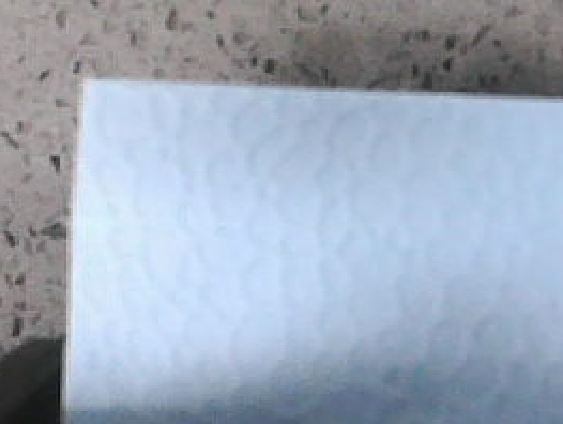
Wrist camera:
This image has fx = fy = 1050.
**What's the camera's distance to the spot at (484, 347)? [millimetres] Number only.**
96

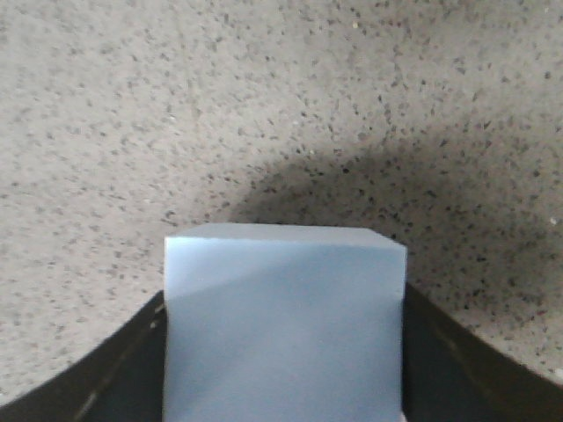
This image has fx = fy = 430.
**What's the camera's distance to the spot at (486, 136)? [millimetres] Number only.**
164

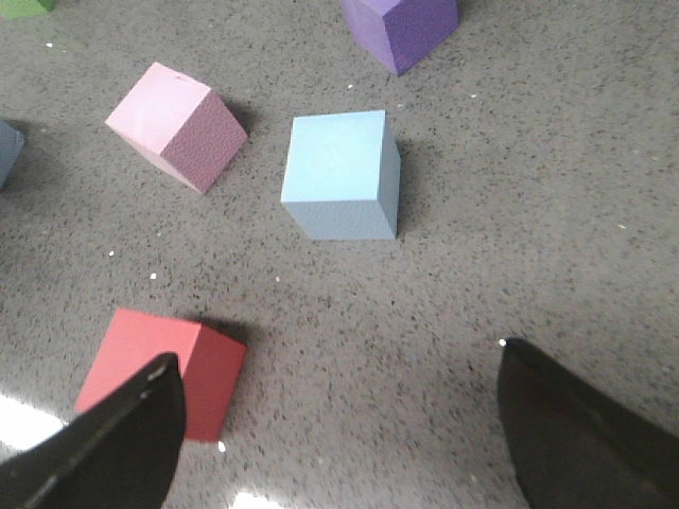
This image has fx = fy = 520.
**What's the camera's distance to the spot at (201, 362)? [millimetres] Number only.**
295

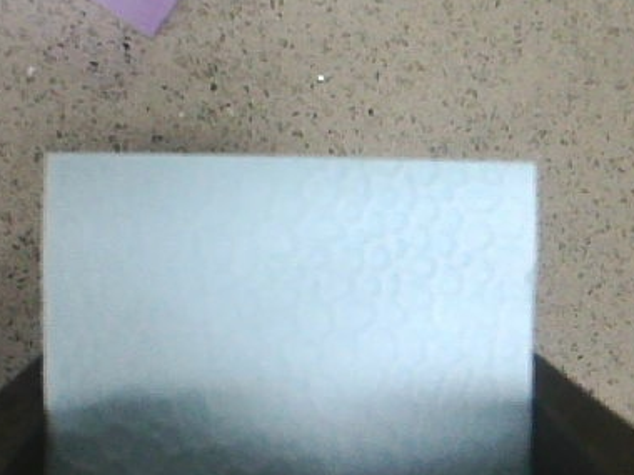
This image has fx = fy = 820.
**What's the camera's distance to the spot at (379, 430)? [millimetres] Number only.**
97

